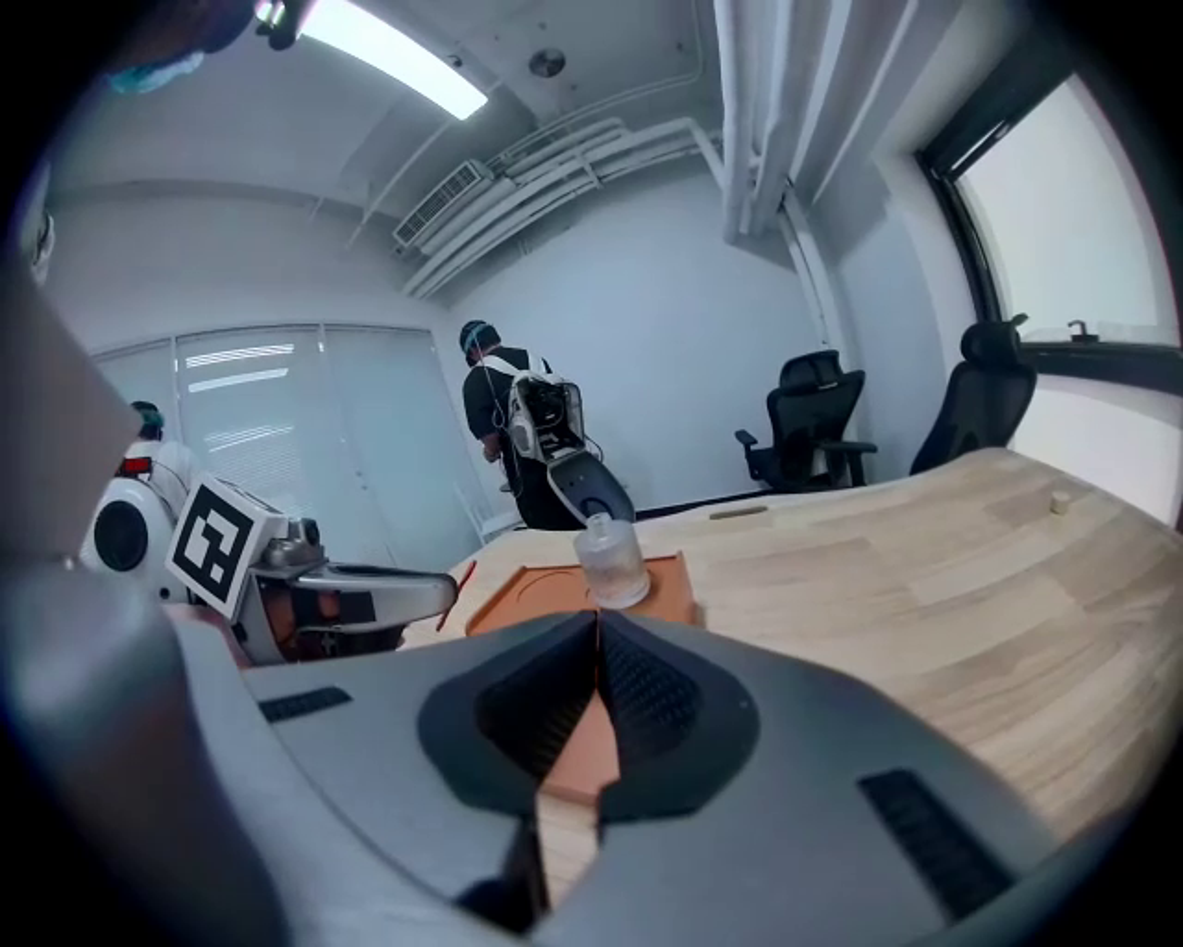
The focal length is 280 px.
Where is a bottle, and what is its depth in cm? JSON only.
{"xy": [614, 570], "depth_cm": 27.1}
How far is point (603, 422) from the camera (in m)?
2.268
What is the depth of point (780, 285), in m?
1.517
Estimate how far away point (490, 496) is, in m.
2.673
